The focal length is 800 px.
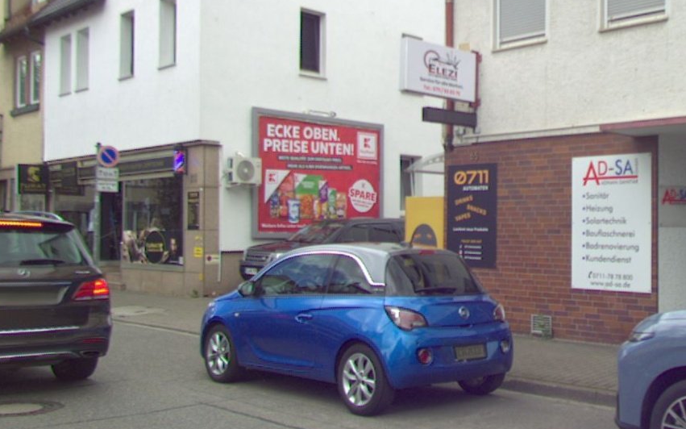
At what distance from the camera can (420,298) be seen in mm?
6946

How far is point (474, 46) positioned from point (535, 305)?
3.82m

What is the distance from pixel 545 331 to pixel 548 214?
157cm

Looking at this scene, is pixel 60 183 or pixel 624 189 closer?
pixel 624 189

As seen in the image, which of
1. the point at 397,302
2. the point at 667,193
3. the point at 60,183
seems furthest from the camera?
the point at 60,183

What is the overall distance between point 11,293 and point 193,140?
11108 mm

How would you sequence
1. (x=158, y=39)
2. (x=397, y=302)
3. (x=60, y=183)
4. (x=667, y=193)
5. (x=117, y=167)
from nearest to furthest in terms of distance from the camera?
1. (x=397, y=302)
2. (x=667, y=193)
3. (x=117, y=167)
4. (x=158, y=39)
5. (x=60, y=183)

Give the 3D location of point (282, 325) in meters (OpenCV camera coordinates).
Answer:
(-0.54, 1.02, 7.85)

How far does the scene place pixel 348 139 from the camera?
1995cm

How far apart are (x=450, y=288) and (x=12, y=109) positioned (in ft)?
74.3

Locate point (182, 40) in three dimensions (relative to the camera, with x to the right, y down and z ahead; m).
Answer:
(-3.37, -3.65, 18.25)

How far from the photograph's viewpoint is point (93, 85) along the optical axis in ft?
71.4

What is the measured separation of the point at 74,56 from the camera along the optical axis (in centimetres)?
2261

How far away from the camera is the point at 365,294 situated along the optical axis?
7.14 meters

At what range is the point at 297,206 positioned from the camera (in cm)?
1899

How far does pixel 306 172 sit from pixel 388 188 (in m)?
2.64

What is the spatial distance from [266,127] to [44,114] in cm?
875

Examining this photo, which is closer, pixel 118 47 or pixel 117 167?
pixel 117 167

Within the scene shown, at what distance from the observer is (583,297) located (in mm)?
10202

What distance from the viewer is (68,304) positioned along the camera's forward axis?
7329mm

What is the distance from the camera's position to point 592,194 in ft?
33.1

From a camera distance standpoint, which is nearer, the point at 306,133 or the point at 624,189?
the point at 624,189

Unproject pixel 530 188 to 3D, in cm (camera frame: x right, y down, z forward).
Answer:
(261, -35, 1091)
